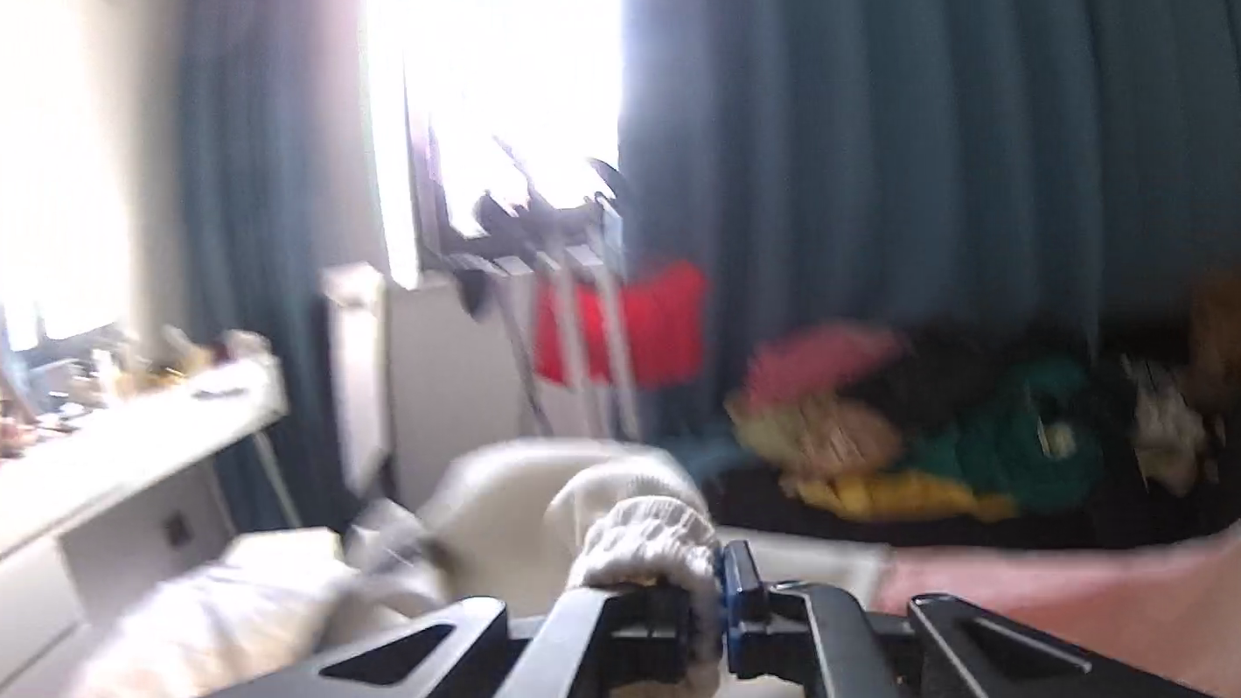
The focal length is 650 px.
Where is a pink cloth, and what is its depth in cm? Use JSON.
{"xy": [830, 355], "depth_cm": 136.6}
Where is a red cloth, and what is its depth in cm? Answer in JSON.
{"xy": [660, 308], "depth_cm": 117.7}
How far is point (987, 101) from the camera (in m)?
1.331
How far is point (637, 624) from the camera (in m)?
0.096
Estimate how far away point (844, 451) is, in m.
1.116
